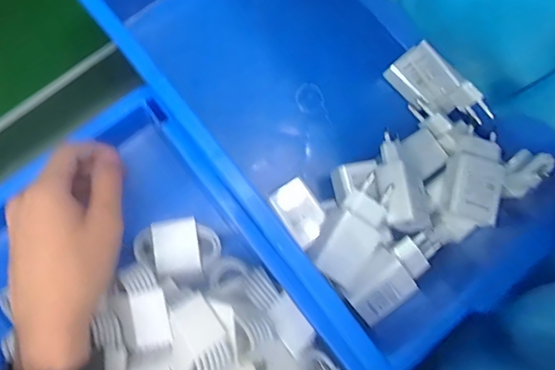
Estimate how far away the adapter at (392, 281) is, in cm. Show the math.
Edge pixels: (352, 306), (422, 251)
Real size ≈ 6.7 cm
Apparent size = √((422 − 352)² + (306 − 251)²) = 89 px
Focal length ≈ 460 px
Depth = focal length × real size / apparent size = 460 × 6.7 / 89 = 34.6 cm
